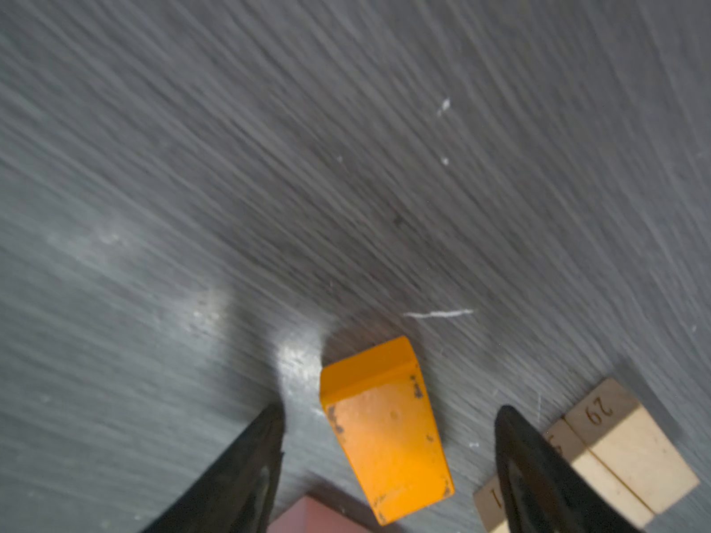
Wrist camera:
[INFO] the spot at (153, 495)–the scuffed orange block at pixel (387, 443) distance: 79 millimetres
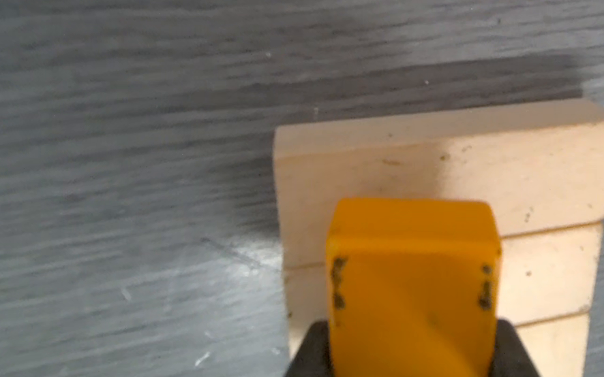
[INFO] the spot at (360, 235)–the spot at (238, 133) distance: 39 millimetres
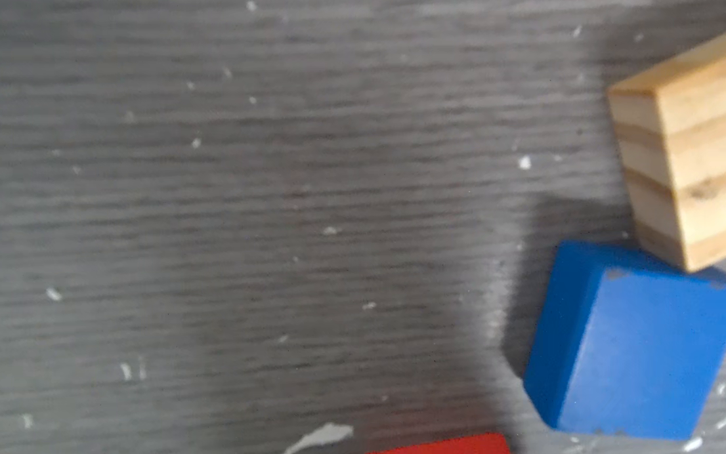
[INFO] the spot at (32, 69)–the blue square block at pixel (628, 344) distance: 102 millimetres
